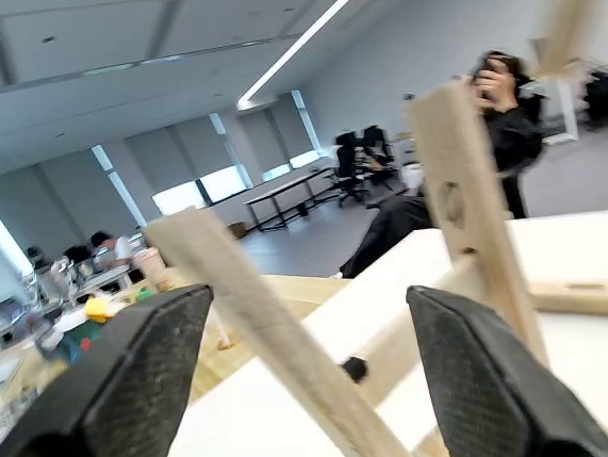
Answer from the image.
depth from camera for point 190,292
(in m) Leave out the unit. 0.084
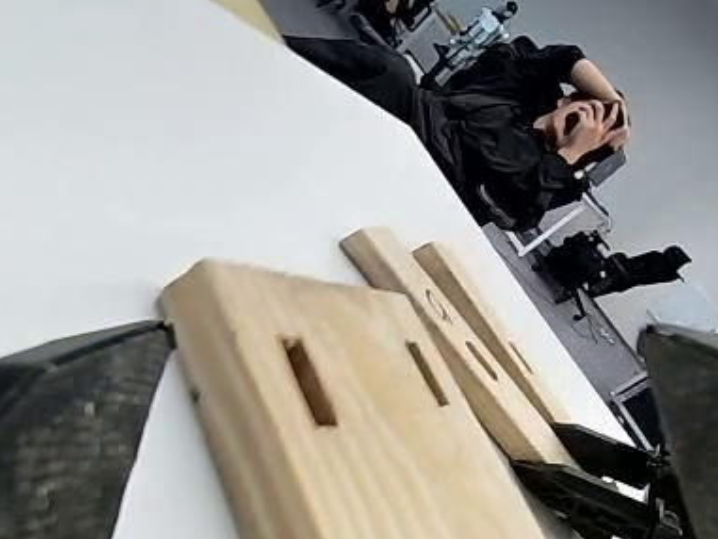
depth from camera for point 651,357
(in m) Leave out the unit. 0.089
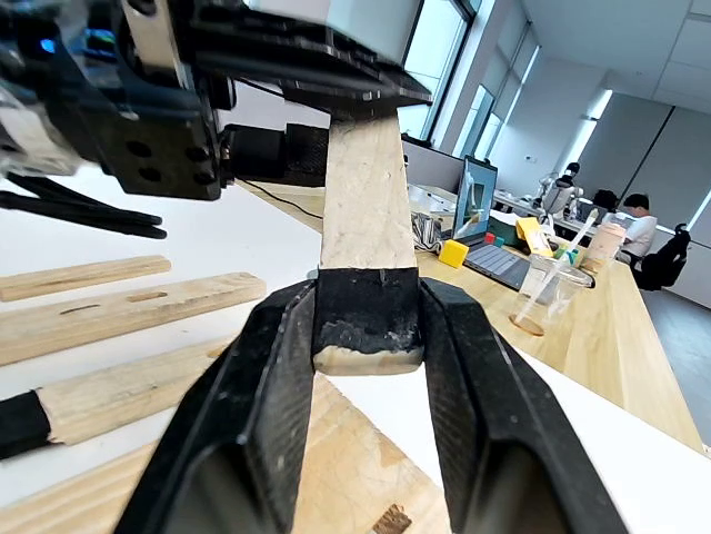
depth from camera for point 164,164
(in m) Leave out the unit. 0.122
